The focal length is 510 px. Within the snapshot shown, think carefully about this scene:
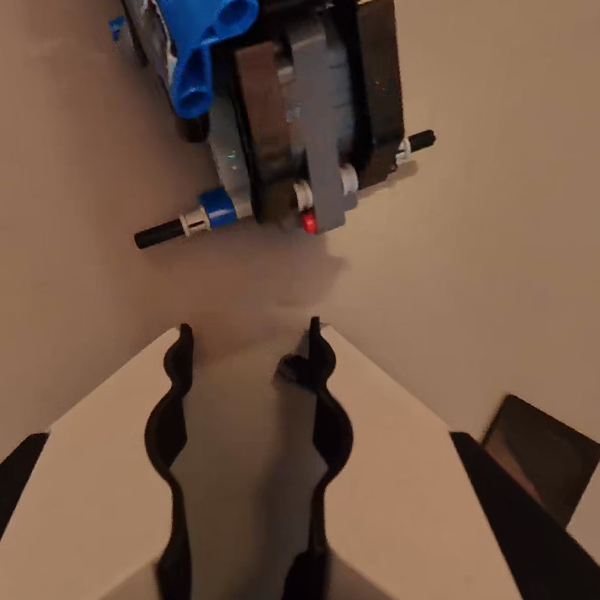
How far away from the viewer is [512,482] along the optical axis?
0.273 ft

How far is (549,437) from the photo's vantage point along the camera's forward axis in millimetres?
156

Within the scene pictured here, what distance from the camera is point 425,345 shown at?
0.161m

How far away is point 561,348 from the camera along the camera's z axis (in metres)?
0.166

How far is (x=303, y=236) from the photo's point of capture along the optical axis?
167mm

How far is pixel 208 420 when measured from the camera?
0.147 meters

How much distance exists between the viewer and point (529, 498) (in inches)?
3.15

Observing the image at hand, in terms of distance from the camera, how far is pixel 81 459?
7.9 centimetres

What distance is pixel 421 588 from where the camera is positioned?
0.063m
